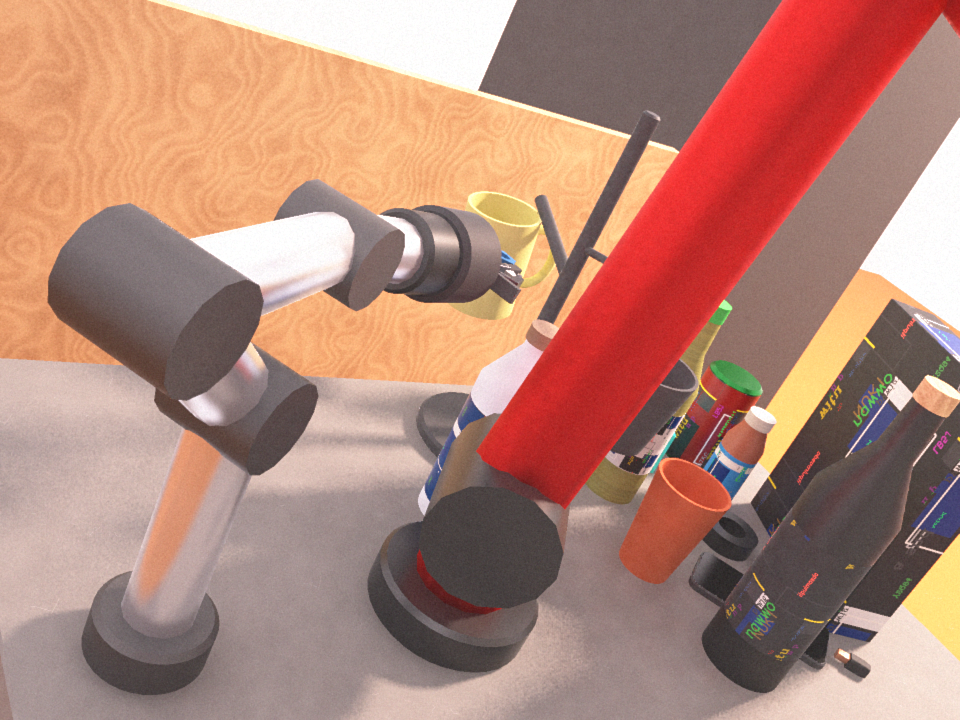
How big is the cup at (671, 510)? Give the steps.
Actual size ≈ 11.6 cm
Endpoints: (624, 565), (706, 472)
Size in the image = √((706 − 624)² + (565 − 472)²) = 124 px
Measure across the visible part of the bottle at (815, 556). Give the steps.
Actual size ≈ 30.6 cm
Endpoints: (723, 674), (949, 386)
Size in the image = √((949 − 723)² + (674 − 386)²) = 366 px
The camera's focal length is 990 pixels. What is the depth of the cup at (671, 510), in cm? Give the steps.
Depth = focal length × actual size / size in the image = 990 × 11.6 / 124 = 92.6 cm
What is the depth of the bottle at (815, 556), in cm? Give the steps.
Depth = focal length × actual size / size in the image = 990 × 30.6 / 366 = 82.8 cm
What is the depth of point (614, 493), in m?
1.009
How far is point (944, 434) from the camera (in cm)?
90.4
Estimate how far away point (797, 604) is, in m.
0.804
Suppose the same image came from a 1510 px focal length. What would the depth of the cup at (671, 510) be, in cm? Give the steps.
Depth = focal length × actual size / size in the image = 1510 × 11.6 / 124 = 141.3 cm
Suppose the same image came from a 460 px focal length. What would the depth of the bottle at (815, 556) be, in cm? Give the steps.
Depth = focal length × actual size / size in the image = 460 × 30.6 / 366 = 38.5 cm
